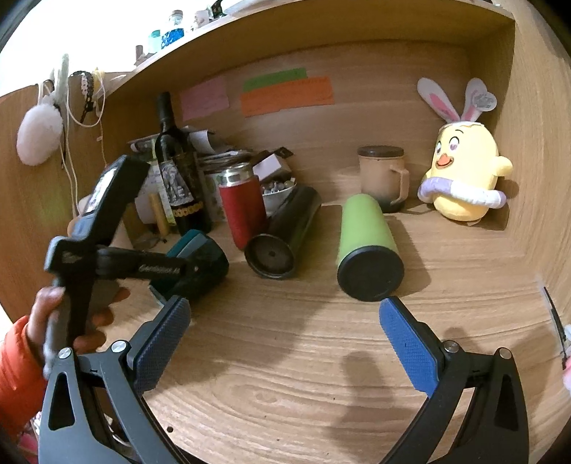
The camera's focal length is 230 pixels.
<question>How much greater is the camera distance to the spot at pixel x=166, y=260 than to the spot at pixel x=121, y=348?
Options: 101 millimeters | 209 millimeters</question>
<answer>101 millimeters</answer>
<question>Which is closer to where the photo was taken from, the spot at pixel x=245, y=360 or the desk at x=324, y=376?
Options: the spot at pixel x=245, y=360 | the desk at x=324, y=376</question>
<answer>the desk at x=324, y=376</answer>
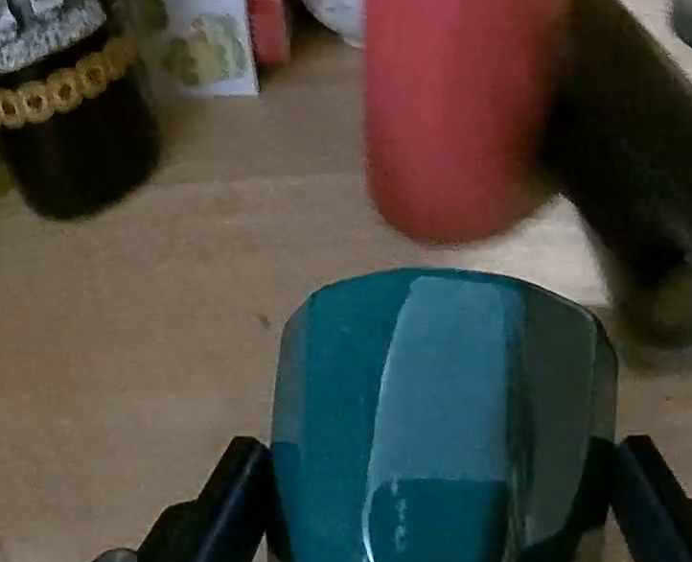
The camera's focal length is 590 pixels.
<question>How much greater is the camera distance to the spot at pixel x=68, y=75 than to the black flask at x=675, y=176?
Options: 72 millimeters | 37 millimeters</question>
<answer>37 millimeters</answer>
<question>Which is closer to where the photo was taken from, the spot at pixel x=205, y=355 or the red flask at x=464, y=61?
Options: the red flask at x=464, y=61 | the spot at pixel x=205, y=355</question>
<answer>the red flask at x=464, y=61</answer>
